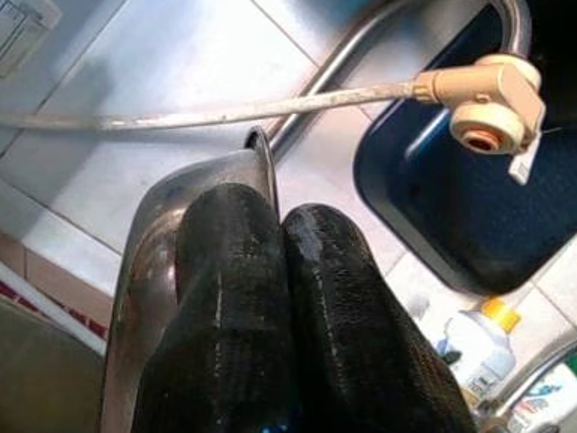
The range from the camera to the surface at x=439, y=220 is 55.5 centimeters.
The nearer to the camera, of the surface at x=95, y=185 and the surface at x=381, y=247, is the surface at x=95, y=185.
The picture puts the surface at x=59, y=125 at a depth of 43.1 centimeters.
Between the surface at x=571, y=429 and the surface at x=298, y=336, the lens is nearest to the surface at x=298, y=336.
